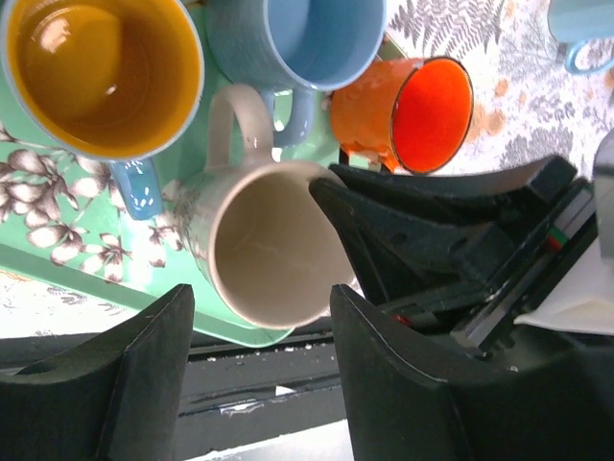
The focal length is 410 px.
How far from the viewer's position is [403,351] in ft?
0.276

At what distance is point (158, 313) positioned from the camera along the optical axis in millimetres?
104

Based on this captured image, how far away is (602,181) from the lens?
101 mm

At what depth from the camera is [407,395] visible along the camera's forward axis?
0.231 feet

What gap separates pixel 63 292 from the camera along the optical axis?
0.302 meters

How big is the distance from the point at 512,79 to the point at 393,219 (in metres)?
0.409

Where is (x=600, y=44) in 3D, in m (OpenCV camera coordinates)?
(0.377, -0.240, 0.568)

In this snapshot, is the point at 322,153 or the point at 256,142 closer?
the point at 256,142

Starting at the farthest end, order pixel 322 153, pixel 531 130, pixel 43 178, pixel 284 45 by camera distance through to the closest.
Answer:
pixel 531 130
pixel 322 153
pixel 284 45
pixel 43 178

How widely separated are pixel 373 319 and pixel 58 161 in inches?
10.21

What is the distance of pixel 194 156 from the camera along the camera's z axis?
32.0cm

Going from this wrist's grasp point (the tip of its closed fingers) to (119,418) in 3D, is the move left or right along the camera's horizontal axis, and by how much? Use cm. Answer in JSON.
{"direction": "left", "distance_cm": 1.9}

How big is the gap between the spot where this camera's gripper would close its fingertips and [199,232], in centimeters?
7.4

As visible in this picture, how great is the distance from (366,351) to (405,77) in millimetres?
253

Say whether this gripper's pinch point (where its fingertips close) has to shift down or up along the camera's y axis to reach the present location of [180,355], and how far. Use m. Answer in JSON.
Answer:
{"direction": "down", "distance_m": 0.018}

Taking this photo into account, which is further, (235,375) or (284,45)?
(235,375)

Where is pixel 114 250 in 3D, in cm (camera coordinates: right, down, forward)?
(-15.1, 1.5, 31.0)

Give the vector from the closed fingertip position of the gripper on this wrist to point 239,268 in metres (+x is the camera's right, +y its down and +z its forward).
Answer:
(-0.030, 0.005, 0.123)

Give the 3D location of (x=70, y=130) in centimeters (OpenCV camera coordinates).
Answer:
(-14.3, -6.1, 23.7)

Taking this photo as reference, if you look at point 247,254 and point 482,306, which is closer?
point 482,306

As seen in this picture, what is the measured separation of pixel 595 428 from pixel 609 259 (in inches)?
3.77

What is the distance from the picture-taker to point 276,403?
461mm

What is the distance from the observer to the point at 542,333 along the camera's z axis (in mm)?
152

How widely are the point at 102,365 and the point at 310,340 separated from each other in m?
0.407

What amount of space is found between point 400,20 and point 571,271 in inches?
12.86

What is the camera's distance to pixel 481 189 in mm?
171

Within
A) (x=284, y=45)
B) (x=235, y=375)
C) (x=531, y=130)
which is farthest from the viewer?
(x=531, y=130)
